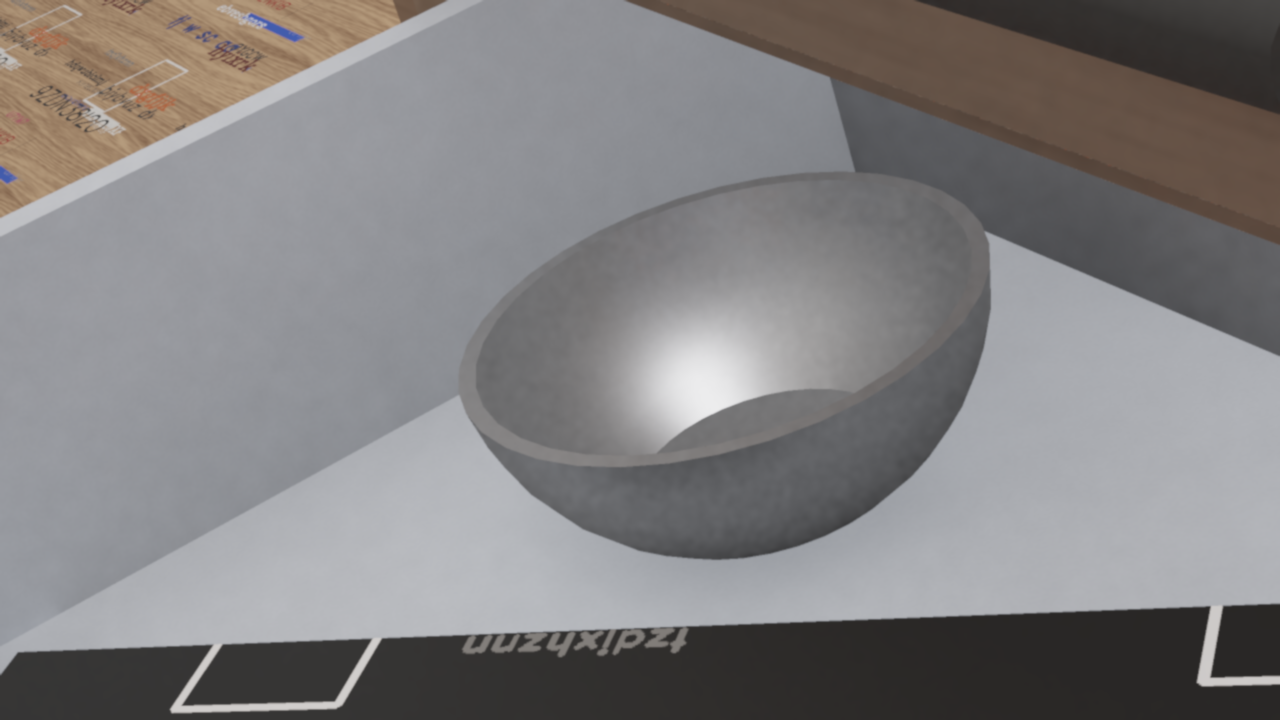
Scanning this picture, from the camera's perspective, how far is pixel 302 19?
1384mm

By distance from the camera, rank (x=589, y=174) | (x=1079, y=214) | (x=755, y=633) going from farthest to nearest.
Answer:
1. (x=589, y=174)
2. (x=1079, y=214)
3. (x=755, y=633)

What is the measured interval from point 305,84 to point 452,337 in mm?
60

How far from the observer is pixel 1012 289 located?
1.514ft

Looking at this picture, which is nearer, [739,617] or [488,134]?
[739,617]

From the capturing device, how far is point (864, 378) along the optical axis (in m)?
0.438

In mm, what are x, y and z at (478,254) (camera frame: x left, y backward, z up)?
(31, -480, 20)

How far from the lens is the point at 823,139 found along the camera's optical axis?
512mm

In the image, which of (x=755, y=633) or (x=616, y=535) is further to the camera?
(x=616, y=535)

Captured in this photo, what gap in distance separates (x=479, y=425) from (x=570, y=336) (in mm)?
47

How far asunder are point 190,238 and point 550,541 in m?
0.086

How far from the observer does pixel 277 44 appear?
136.0 centimetres

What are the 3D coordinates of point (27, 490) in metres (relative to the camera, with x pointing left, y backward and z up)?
(0.110, -0.448, -0.023)

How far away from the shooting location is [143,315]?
449 millimetres

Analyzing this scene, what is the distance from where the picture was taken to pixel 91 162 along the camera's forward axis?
128.7 centimetres

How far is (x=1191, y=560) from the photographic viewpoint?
377 millimetres

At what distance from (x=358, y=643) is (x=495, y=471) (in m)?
0.110

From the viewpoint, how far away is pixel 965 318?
38.5cm

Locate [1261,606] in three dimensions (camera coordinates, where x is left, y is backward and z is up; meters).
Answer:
(-0.075, -0.302, -0.030)

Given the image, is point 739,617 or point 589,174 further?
point 589,174

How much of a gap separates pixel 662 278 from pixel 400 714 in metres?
0.137

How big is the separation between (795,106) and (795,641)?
20.4 cm

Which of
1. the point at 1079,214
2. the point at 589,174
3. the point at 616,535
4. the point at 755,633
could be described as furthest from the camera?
the point at 589,174
